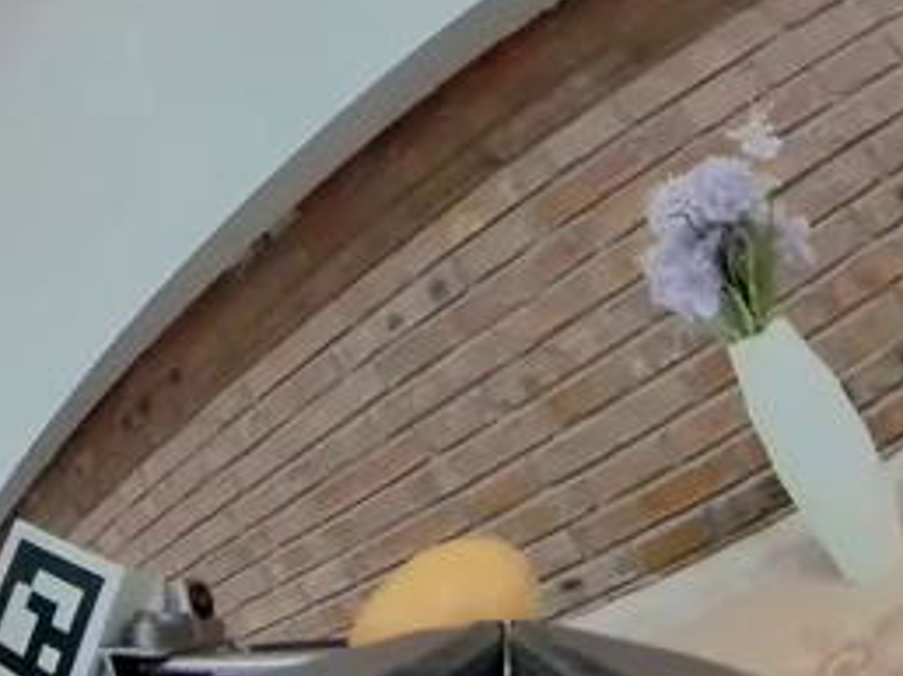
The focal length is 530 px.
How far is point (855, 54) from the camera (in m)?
0.57
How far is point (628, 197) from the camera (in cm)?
67.6
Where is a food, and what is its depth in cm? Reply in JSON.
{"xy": [463, 583], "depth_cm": 20.5}
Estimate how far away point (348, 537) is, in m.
0.84
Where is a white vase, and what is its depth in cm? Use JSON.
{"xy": [820, 446], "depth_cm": 33.7}
